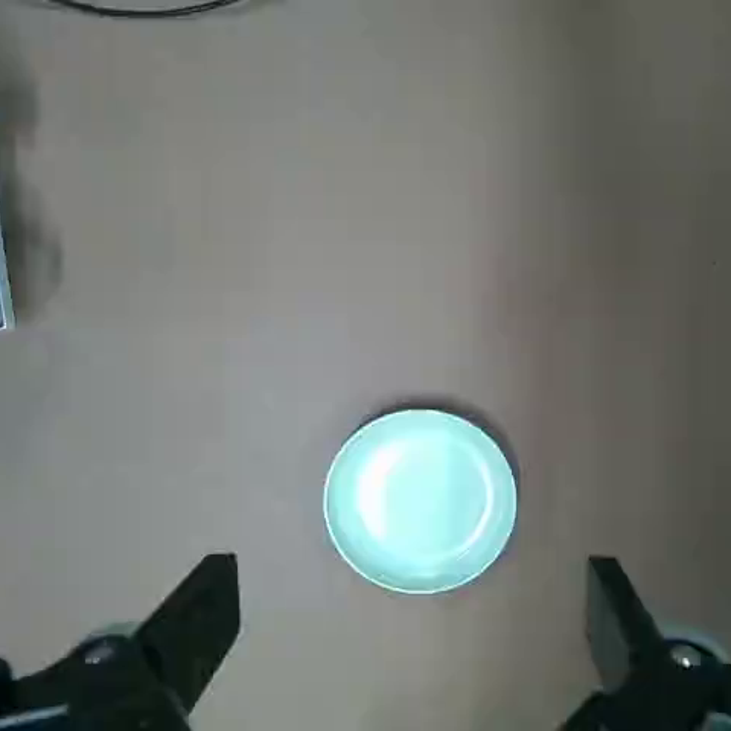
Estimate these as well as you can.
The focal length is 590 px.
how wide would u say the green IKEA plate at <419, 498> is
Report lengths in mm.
199 mm
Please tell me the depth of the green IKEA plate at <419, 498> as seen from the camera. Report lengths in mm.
634 mm
